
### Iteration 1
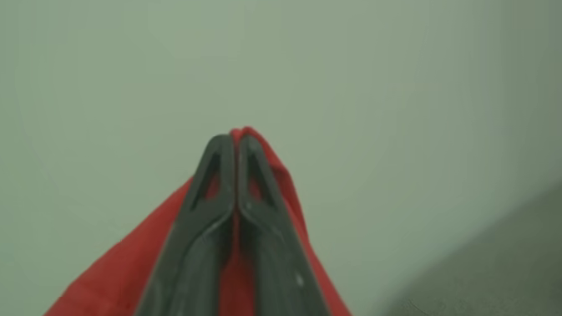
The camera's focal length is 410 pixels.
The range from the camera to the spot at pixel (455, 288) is 652 millimeters.
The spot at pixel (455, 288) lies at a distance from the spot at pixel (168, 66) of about 535 millimeters.
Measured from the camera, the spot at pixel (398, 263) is 755 millimeters away.
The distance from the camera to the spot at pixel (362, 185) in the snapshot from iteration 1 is 687 millimeters.

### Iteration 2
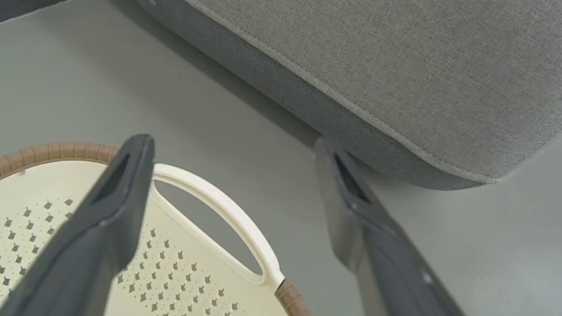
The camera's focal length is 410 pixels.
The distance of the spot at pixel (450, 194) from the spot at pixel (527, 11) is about 311 millimeters.

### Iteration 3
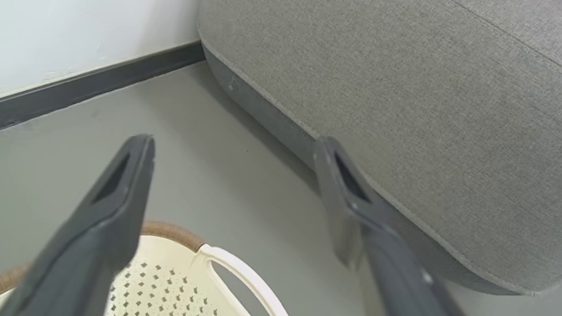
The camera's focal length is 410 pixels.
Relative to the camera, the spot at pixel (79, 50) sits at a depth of 506 millimeters.
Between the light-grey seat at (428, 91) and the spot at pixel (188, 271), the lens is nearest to the spot at pixel (188, 271).
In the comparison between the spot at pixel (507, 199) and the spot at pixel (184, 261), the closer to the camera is the spot at pixel (184, 261).

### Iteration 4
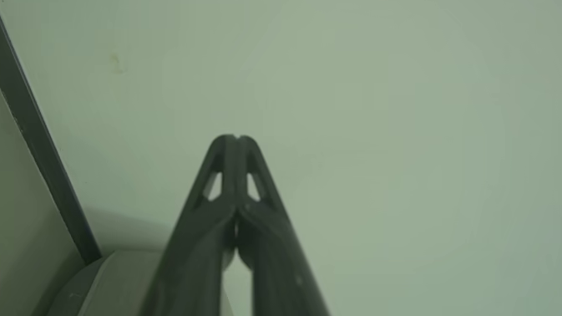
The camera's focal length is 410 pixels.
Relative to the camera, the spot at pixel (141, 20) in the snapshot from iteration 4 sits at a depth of 509 millimeters.
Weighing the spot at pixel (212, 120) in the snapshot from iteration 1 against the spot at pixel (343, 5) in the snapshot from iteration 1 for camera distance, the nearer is the spot at pixel (212, 120) in the snapshot from iteration 1.
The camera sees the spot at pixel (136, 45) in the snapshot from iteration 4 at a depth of 525 millimeters.
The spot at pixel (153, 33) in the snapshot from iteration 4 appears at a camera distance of 517 millimeters.
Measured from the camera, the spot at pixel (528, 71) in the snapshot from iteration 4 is 501 millimeters away.
